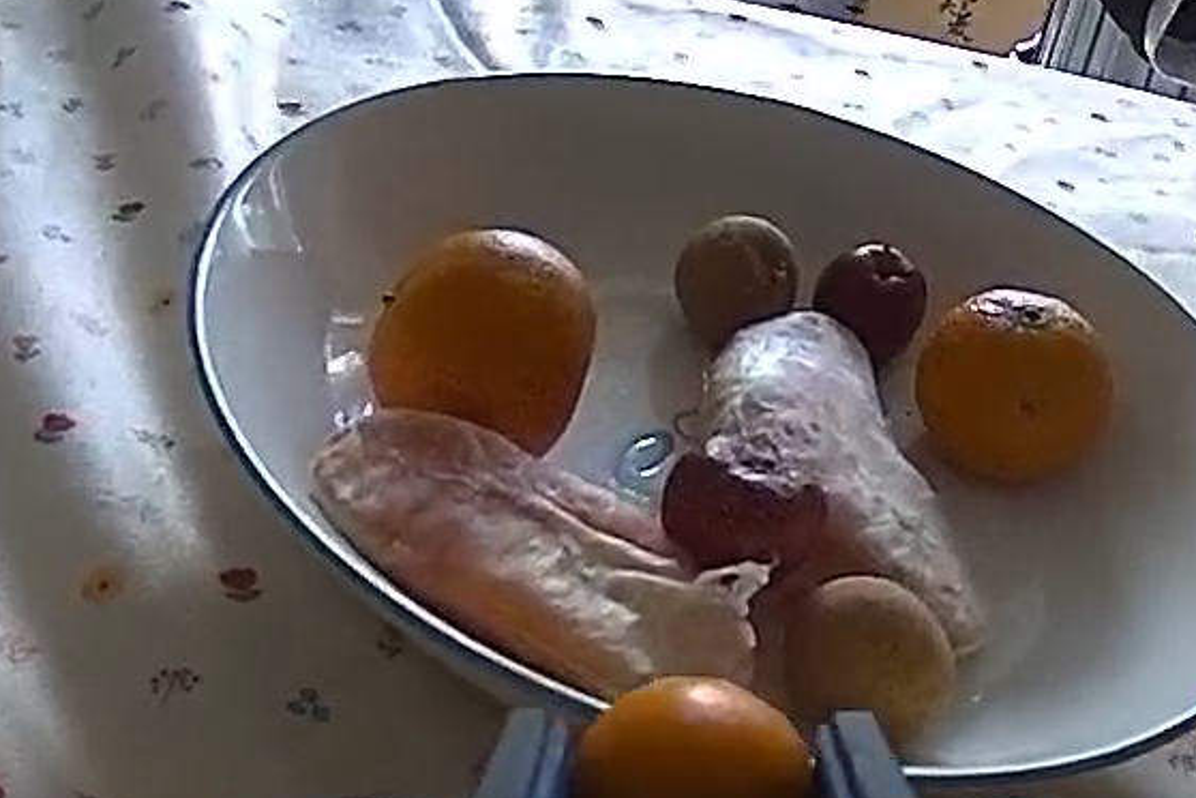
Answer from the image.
Operator: Any idea how wide the small orange at <1010, 378> is in cm? Return JSON.
Robot: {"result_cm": 3.9}
Operator: Please estimate how far the large orange at <689, 775> lies from the small orange at <1010, 378>. (Unit: cm) Return JSON.
Robot: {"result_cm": 19.1}
